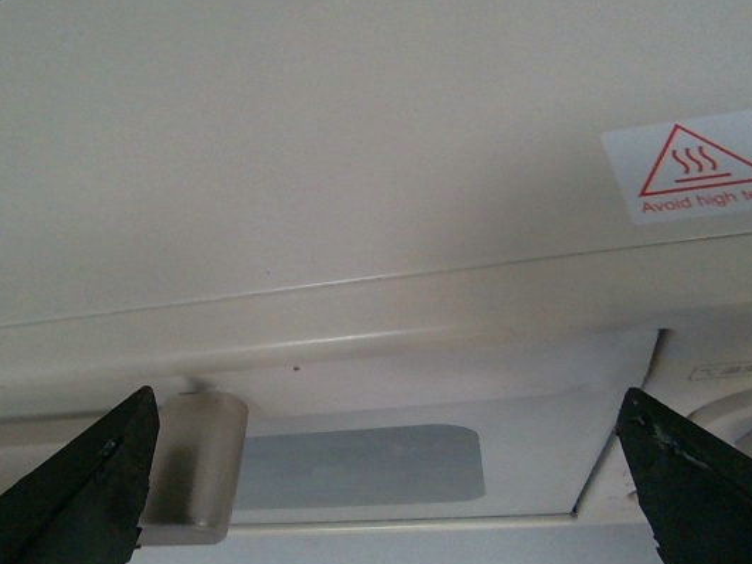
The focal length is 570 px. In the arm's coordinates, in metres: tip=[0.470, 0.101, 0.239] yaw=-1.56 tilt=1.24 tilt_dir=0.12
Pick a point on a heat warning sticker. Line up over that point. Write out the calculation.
Heat warning sticker: pixel (697, 169)
Where the gripper would land: (373, 401)
Error right in the picture: about 0.060 m
Error up in the picture: about 0.027 m
Picture right, in the arm's axes = (cos(yaw), sin(yaw)) = (cos(-1.56), sin(-1.56)) = (0.011, -1.000)
Picture up, in the arm's axes = (-sin(yaw), cos(yaw)) = (1.000, 0.011)
Move = error right * picture right + error up * picture up = 0.060 * (0.011, -1.000) + 0.027 * (1.000, 0.011) = (0.028, -0.060) m
New position = tip + move = (0.470, 0.101) + (0.028, -0.060) = (0.498, 0.041) m
Distance to move = sqrt(0.028^2 + (-0.060)^2) = 0.066 m
Lined up to begin with (within 0.02 m)? 0.066 >= 0.02, so no
